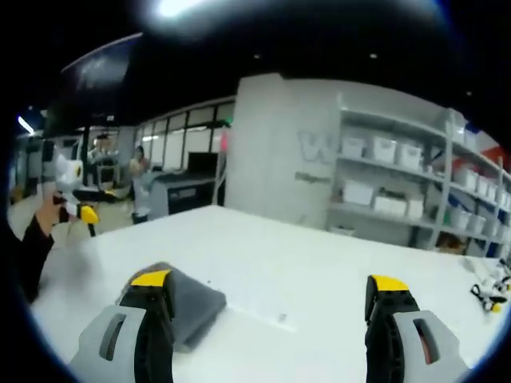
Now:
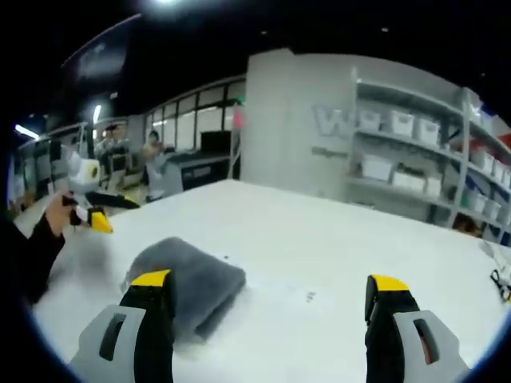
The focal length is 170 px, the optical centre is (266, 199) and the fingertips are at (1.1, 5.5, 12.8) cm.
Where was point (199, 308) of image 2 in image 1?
[187, 322]
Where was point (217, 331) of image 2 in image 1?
[202, 344]
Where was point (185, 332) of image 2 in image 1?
[176, 342]
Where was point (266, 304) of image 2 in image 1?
[245, 323]
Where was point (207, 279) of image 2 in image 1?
[193, 298]
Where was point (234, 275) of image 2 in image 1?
[216, 297]
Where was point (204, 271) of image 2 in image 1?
[190, 291]
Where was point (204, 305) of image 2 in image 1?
[191, 319]
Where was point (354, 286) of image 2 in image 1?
[333, 310]
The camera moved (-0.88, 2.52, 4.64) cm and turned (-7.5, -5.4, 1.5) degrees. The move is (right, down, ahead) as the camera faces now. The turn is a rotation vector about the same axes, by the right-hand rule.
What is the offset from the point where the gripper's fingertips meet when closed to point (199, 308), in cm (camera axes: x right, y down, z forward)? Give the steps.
In image 1: (187, 322)
Lens distortion: too large to triangulate
Depth by eye ≈ 18.5 cm
Right of the camera ≈ -9.3 cm
Down from the camera ≈ 15.0 cm
Offset = (right, down, depth) − fingertips = (-9.3, 15.0, 18.5) − (1.1, 5.5, 12.8) = (-10.4, 9.5, 5.7) cm
If I closed now, would that point be between the fingertips? no
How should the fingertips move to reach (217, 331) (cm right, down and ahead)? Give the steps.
In image 1: (202, 344)
Lens distortion: too large to triangulate
Depth by eye ≈ 18.8 cm
Right of the camera ≈ -7.3 cm
Down from the camera ≈ 19.8 cm
Offset = (right, down, depth) − fingertips = (-7.3, 19.8, 18.8) − (1.1, 5.5, 12.8) = (-8.4, 14.3, 6.0) cm
If I closed now, would that point be between the fingertips? no
